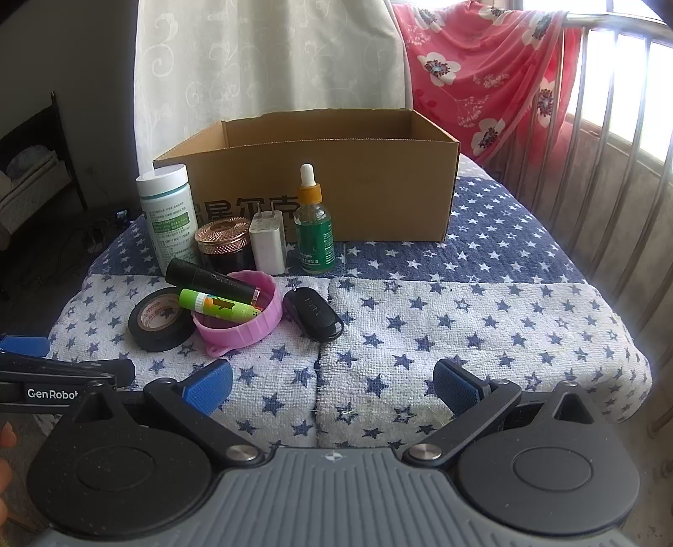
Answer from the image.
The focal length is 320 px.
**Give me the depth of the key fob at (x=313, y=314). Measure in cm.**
22.4 cm

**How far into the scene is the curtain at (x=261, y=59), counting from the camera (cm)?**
81.1 cm

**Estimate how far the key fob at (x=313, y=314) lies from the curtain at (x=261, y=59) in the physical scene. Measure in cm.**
98.6 cm

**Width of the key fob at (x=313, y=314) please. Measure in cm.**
2.7 cm

